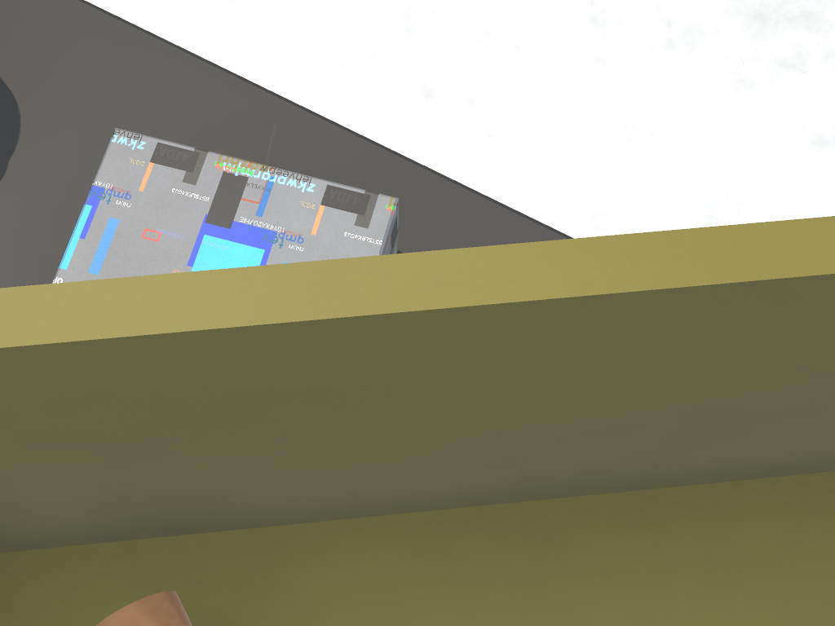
Please report the distance between the lens and the spot at pixel (672, 543).
approx. 334mm
What's the z-distance of the spot at pixel (227, 260) from the camera?
approx. 324mm
What's the z-distance of the spot at pixel (572, 518) from the camera?
approx. 336mm
Could you estimate how far the spot at pixel (315, 584) is from the camera?
approx. 328mm
Calculate the distance from the spot at pixel (672, 543) to the spot at pixel (753, 540).
approx. 24mm
